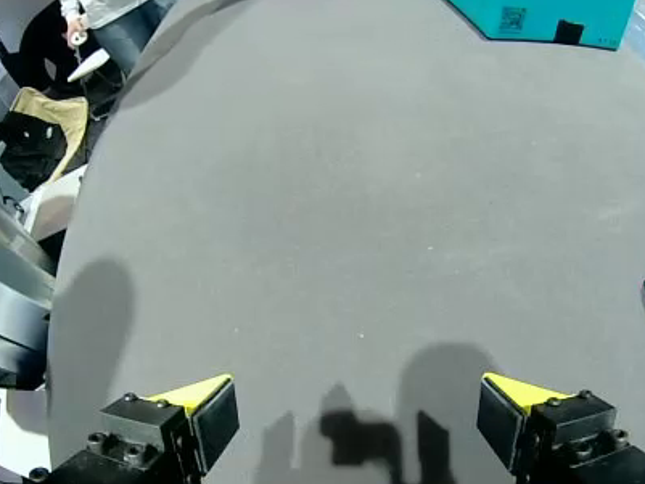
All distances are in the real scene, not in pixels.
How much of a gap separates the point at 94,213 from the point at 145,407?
385mm

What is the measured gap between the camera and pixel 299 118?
1.187 feet

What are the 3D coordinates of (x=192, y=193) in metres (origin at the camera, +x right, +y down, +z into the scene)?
(-0.137, -0.051, 0.337)

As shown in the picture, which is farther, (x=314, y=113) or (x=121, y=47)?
(x=121, y=47)

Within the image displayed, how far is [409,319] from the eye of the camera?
23.7 cm

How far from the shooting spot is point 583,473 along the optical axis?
0.040m

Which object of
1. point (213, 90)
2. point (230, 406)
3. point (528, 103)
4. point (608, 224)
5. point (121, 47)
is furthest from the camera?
point (121, 47)

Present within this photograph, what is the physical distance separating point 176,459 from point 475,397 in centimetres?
20.2

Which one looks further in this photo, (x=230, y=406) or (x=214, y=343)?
(x=214, y=343)

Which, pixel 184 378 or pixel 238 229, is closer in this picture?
pixel 184 378

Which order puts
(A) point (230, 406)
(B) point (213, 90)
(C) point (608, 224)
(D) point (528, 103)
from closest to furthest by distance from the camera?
1. (A) point (230, 406)
2. (C) point (608, 224)
3. (D) point (528, 103)
4. (B) point (213, 90)

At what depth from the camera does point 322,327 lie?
0.809ft

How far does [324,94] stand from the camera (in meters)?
0.377

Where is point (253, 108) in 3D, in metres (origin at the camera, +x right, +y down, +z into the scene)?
(-0.086, -0.162, 0.388)

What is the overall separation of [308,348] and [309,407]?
44mm

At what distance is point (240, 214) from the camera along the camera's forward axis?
31.0 centimetres

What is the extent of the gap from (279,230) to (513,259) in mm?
198

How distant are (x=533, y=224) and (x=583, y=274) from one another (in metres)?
0.063

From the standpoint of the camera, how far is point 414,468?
0.606 feet

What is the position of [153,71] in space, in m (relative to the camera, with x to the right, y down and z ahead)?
(-0.316, -0.313, 0.516)

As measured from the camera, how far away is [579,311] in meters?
0.210

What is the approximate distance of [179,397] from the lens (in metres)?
0.087

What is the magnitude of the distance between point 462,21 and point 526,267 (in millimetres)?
436
